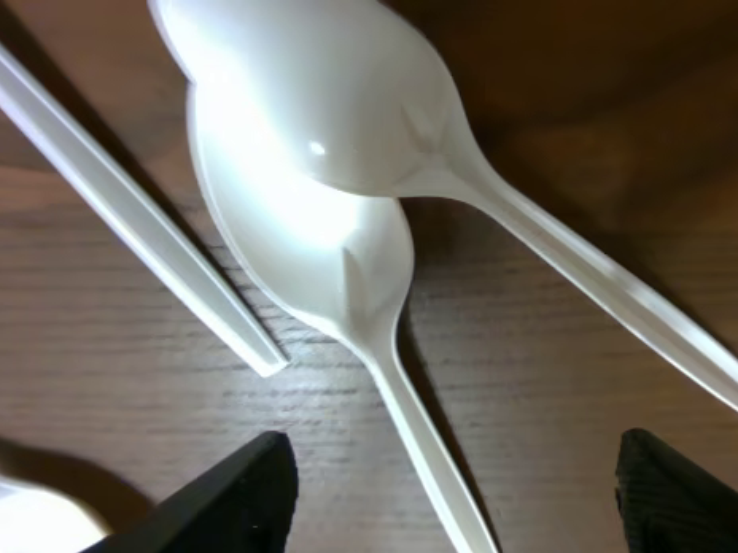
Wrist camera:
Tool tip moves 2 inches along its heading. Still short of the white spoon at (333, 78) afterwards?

No.

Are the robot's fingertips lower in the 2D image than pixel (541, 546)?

No.

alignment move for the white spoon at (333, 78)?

0.8 inches left and 2.6 inches up should do it.

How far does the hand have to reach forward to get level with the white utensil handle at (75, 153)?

Around 1.6 inches to go.

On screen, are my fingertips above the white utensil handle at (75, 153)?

No.

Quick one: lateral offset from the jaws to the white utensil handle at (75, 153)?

Roughly 3.2 inches left.

